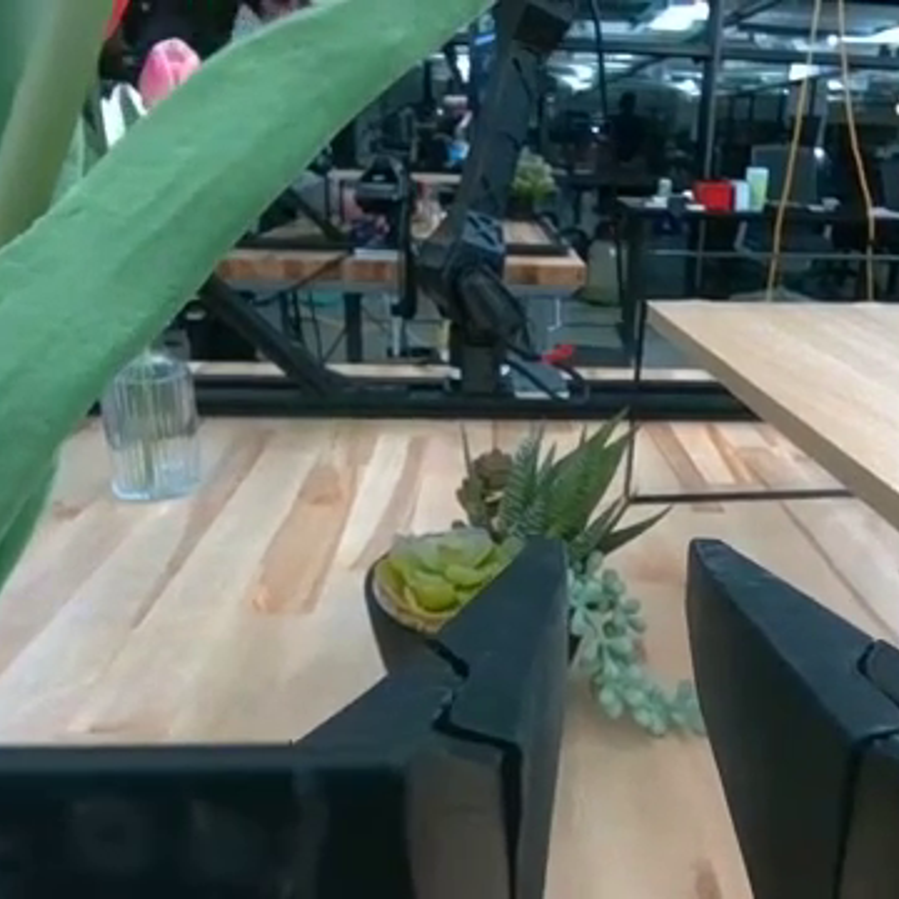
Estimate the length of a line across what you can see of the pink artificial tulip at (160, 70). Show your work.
Actual size: about 4.8 cm
Endpoints: (139, 88), (189, 47)
Apparent size = sqrt((189 - 139)^2 + (88 - 47)^2) = 65 px
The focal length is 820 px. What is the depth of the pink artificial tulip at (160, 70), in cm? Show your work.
Depth = focal length * actual size / apparent size = 820 * 4.8 / 65 = 60.6 cm
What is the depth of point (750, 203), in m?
3.484
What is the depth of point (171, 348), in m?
0.571
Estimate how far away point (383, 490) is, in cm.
59.6
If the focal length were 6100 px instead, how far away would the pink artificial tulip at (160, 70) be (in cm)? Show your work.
Depth = focal length * actual size / apparent size = 6100 * 4.8 / 65 = 450.5 cm
